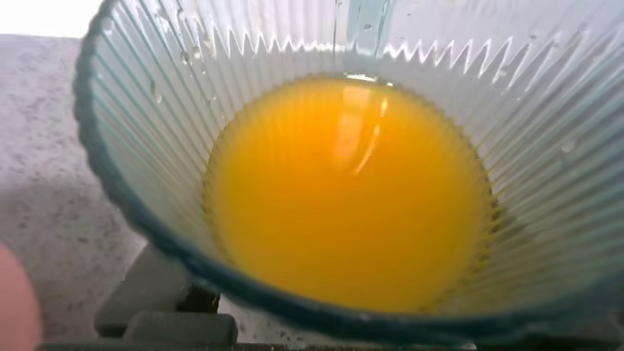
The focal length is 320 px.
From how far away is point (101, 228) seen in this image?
17.2cm

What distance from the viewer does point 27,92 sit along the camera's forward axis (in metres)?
0.226

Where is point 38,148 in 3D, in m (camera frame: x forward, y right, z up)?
(0.200, -0.174, 0.019)

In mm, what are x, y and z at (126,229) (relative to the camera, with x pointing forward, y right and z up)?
(172, -101, -28)

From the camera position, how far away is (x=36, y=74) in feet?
0.774

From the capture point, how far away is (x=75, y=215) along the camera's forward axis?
0.579 feet

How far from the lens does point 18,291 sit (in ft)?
0.370

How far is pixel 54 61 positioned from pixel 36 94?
0.115 feet

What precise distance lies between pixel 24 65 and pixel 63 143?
0.096m

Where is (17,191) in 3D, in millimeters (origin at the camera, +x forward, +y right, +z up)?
(184, -172, -7)

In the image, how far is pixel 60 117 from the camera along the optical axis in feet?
0.701

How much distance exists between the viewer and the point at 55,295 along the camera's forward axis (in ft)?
0.506

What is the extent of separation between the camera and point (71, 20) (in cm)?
24.9

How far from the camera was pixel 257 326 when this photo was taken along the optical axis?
0.147 meters

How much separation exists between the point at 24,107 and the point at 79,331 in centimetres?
16.8
